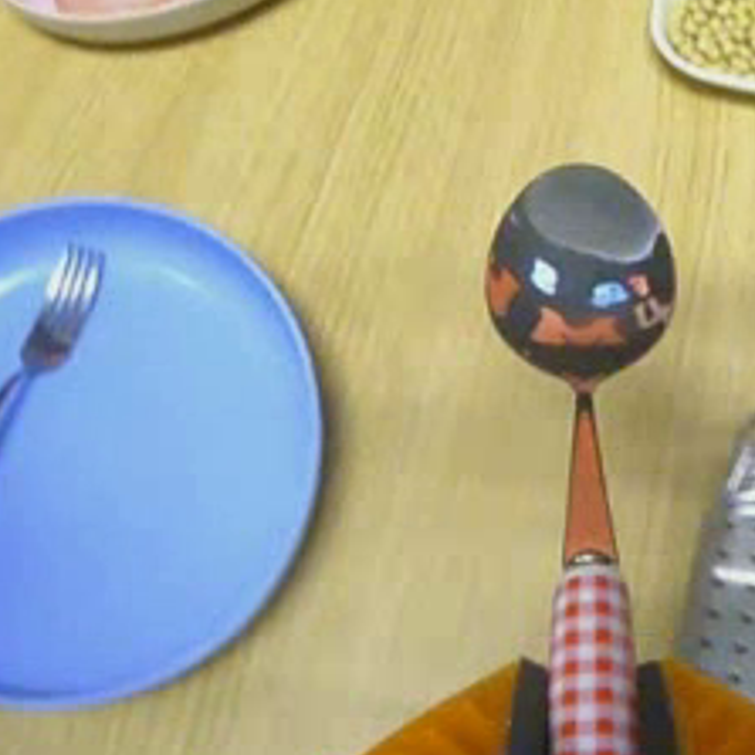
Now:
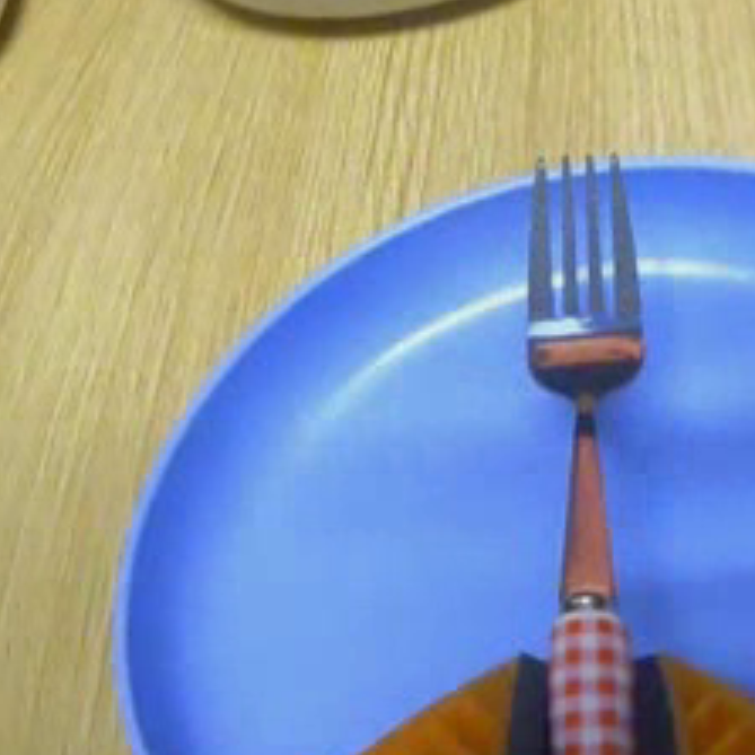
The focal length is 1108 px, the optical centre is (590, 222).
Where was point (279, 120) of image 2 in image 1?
[17, 101]
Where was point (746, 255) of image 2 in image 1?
[170, 299]
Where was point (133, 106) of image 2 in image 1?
out of view
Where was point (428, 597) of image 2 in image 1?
out of view
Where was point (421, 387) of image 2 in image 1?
out of view
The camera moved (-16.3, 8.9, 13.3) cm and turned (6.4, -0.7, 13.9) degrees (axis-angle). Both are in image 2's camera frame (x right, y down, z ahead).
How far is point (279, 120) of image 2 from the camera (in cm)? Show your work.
Same point in image 1: (17, 101)
Lens distortion: too large to triangulate
Estimated depth ≈ 32.4 cm
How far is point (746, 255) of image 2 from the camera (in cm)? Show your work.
Same point in image 1: (170, 299)
Lens distortion: too large to triangulate
Estimated depth ≈ 24.6 cm
